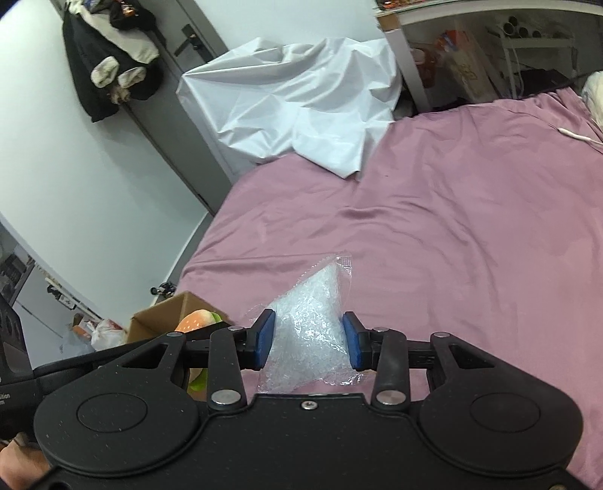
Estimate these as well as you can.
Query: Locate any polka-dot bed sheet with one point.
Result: No polka-dot bed sheet in view
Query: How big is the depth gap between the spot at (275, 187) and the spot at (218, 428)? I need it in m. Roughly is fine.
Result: 0.52
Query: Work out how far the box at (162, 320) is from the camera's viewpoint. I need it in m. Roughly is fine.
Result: 0.36
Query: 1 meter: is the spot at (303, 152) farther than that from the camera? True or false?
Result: False
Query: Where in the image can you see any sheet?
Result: (470, 225)
